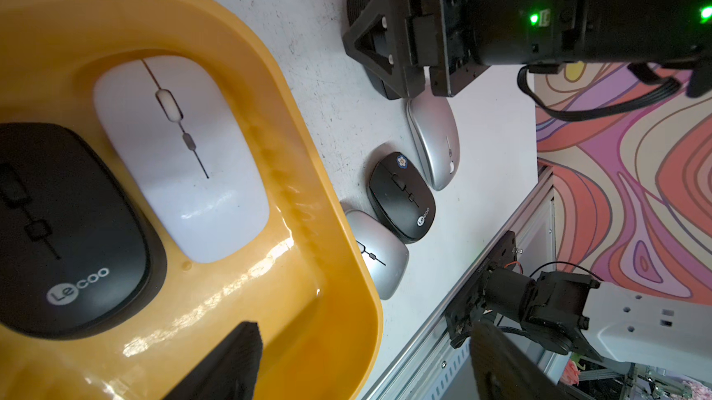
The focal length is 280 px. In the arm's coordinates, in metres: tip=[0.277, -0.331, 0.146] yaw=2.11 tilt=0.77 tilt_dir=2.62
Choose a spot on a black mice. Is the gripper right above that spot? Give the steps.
Black mice: at (399, 192)
Going straight down, the gripper lands at: (245, 241)
Gap right in the image ≈ 0.132 m
Gap up in the image ≈ 0.021 m
Image right, in the arm's axes = (cos(yaw), sin(yaw)) = (cos(2.11), sin(2.11)) = (-0.513, 0.858)
Image up, in the arm's axes = (-sin(yaw), cos(yaw)) = (-0.858, -0.513)
Move = gap right × image right + gap up × image up = 0.132 × (-0.513, 0.858) + 0.021 × (-0.858, -0.513) = (-0.086, 0.102) m
Goal = tip + move = (0.277, -0.331) + (-0.086, 0.102) = (0.191, -0.229) m
Distance to move = √((-0.086)² + 0.102²) = 0.133 m
Lined up (within 0.02 m)? 0.133 ≥ 0.02, so no
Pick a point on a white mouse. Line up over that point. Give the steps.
White mouse: at (166, 117)
Going straight down, the gripper lands at: (245, 241)
Gap right in the image ≈ -0.041 m
Gap up in the image ≈ 0.075 m
Image right, in the arm's axes = (cos(yaw), sin(yaw)) = (cos(2.11), sin(2.11)) = (-0.513, 0.858)
Image up, in the arm's axes = (-sin(yaw), cos(yaw)) = (-0.858, -0.513)
Move = gap right × image right + gap up × image up = -0.041 × (-0.513, 0.858) + 0.075 × (-0.858, -0.513) = (-0.043, -0.074) m
Goal = tip + move = (0.277, -0.331) + (-0.043, -0.074) = (0.234, -0.405) m
Distance to move = √((-0.043)² + (-0.074)²) = 0.086 m
Lined up already (within 0.02 m)? 0.086 ≥ 0.02, so no
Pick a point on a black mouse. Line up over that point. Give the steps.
Black mouse: at (67, 264)
Going straight down, the gripper lands at: (245, 241)
Gap right in the image ≈ -0.080 m
Gap up in the image ≈ 0.016 m, ignoring height (the point only appears below the landing spot because of the viewpoint)
Image right, in the arm's axes = (cos(yaw), sin(yaw)) = (cos(2.11), sin(2.11)) = (-0.513, 0.858)
Image up, in the arm's axes = (-sin(yaw), cos(yaw)) = (-0.858, -0.513)
Move = gap right × image right + gap up × image up = -0.080 × (-0.513, 0.858) + 0.016 × (-0.858, -0.513) = (0.027, -0.077) m
Goal = tip + move = (0.277, -0.331) + (0.027, -0.077) = (0.304, -0.408) m
Distance to move = √(0.027² + (-0.077)²) = 0.082 m
Lined up already (within 0.02 m)? 0.082 ≥ 0.02, so no
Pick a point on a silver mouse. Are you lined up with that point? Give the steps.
Silver mouse: at (432, 120)
Going straight down, the gripper lands at: (245, 241)
Gap right in the image ≈ 0.183 m
Gap up in the image ≈ 0.085 m
Image right, in the arm's axes = (cos(yaw), sin(yaw)) = (cos(2.11), sin(2.11)) = (-0.513, 0.858)
Image up, in the arm's axes = (-sin(yaw), cos(yaw)) = (-0.858, -0.513)
Move = gap right × image right + gap up × image up = 0.183 × (-0.513, 0.858) + 0.085 × (-0.858, -0.513) = (-0.167, 0.113) m
Goal = tip + move = (0.277, -0.331) + (-0.167, 0.113) = (0.110, -0.218) m
Distance to move = √((-0.167)² + 0.113²) = 0.202 m
Lined up (within 0.02 m)? 0.202 ≥ 0.02, so no
